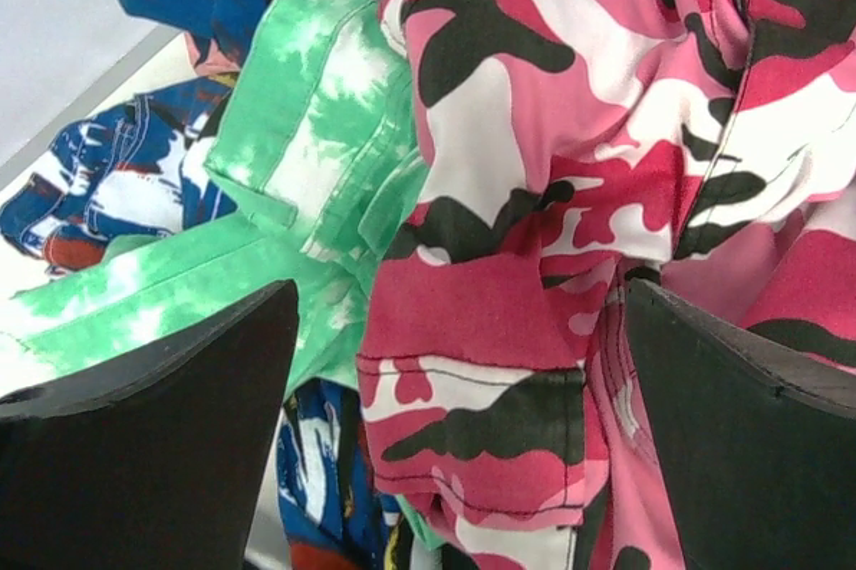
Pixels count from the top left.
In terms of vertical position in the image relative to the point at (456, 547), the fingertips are further up.
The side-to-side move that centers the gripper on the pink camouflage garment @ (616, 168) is 2.6 inches right.
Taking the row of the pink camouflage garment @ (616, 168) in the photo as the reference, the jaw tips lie below it.
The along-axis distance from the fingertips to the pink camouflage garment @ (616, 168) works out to 3.7 inches.
